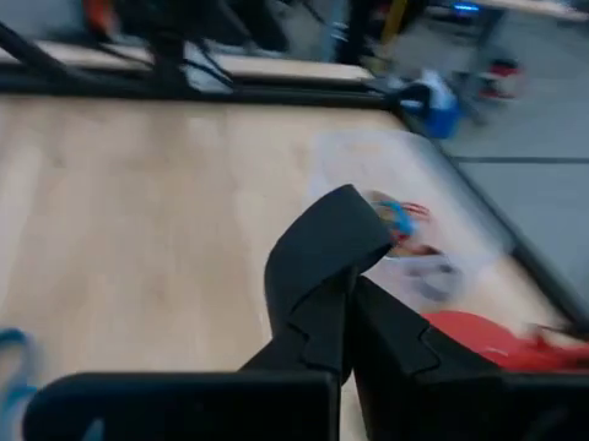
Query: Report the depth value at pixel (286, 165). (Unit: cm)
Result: 50.6
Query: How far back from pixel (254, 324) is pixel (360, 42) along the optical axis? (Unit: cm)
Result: 207.9
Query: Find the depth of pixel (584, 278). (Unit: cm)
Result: 168.5
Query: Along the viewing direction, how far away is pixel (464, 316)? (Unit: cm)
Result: 33.5
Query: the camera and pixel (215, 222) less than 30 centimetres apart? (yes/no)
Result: no
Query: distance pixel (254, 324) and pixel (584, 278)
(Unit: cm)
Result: 188.9
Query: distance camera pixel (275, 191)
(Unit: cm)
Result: 46.4
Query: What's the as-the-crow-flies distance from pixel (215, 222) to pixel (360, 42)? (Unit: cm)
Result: 232.8
